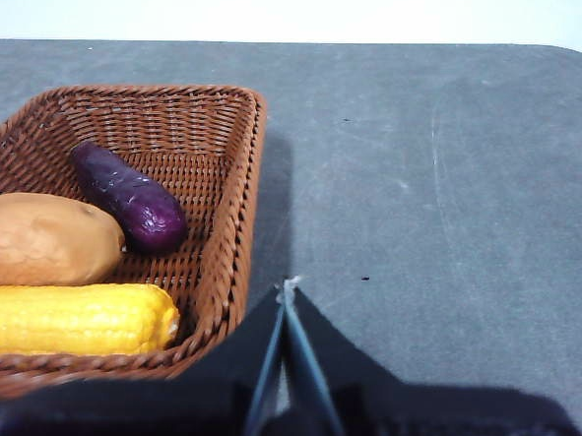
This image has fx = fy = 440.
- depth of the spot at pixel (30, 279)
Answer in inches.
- 8.9 in.
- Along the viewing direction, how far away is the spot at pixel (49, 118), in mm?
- 367 mm.
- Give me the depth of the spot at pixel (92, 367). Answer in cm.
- 16.7 cm.
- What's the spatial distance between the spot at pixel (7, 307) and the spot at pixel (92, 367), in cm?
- 7.0 cm.
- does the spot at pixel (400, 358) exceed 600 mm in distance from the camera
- No.
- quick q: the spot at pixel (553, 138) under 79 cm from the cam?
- Yes.
